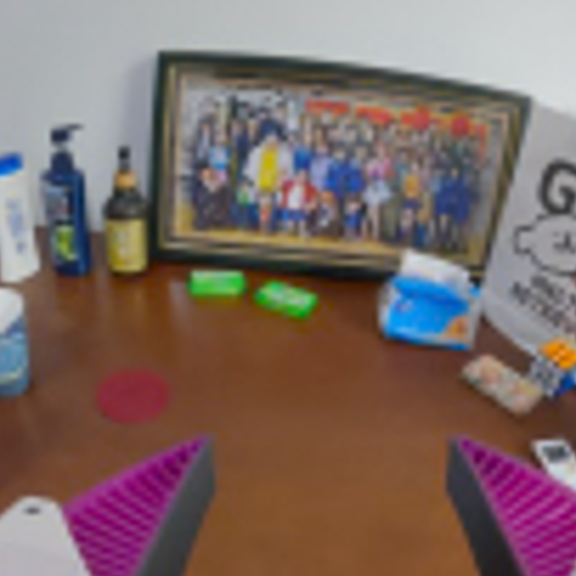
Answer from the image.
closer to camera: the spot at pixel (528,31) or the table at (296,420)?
The table at (296,420)
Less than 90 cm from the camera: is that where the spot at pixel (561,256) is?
Yep
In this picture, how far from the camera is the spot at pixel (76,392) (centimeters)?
53.9 cm
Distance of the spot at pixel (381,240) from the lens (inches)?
31.4 in
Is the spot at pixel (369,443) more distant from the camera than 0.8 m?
Nope
